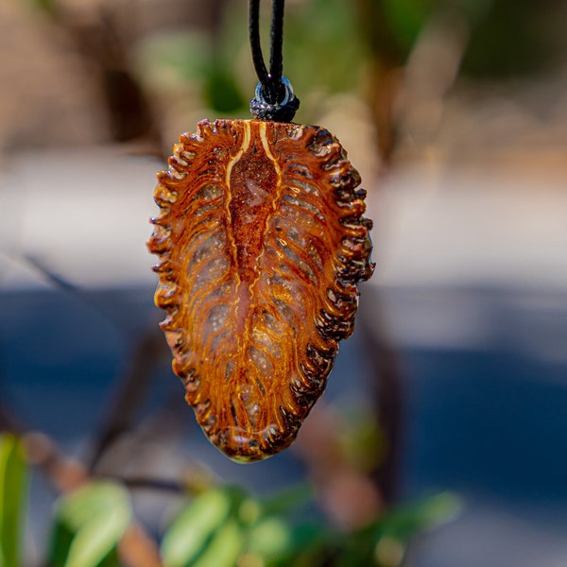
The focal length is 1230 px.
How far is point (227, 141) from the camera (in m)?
0.19
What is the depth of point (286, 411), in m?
0.19
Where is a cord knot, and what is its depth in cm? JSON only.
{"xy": [275, 107], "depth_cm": 18.9}
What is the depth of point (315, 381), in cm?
18.7
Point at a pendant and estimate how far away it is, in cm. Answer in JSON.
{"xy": [256, 273], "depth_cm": 19.0}
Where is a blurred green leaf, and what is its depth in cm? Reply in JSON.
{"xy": [420, 516], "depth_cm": 24.8}
